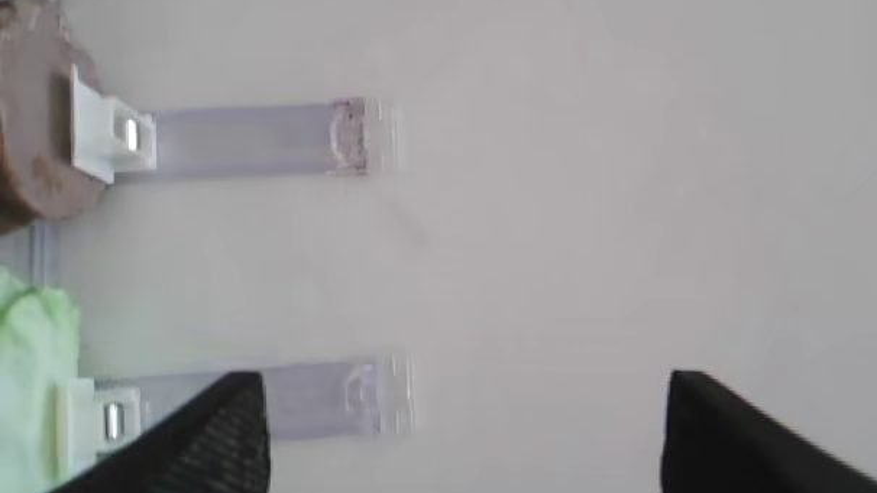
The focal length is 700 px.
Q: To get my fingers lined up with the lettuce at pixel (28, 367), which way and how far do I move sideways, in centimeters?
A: Left: 15.9 centimeters.
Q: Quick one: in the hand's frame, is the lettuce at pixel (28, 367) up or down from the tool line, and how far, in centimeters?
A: Down: 6.0 centimeters.
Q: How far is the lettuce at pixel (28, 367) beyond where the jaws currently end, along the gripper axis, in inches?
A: About 5.0 inches.
